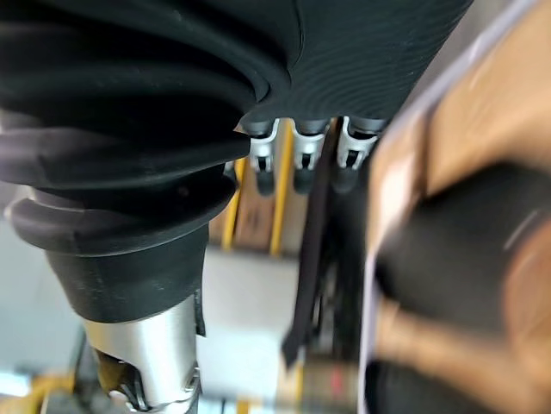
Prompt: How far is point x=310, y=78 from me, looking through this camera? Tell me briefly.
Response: Estimated at 2.7 in.

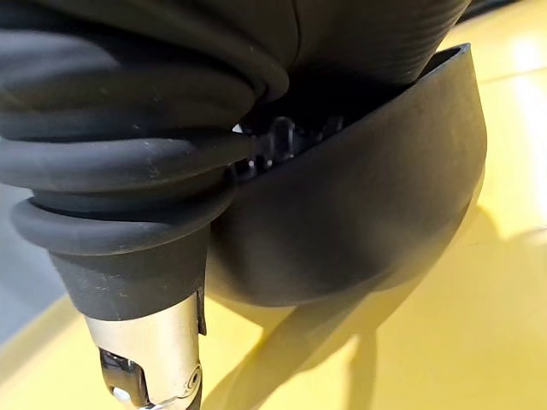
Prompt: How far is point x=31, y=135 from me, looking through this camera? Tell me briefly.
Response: Estimated at 1.9 in.

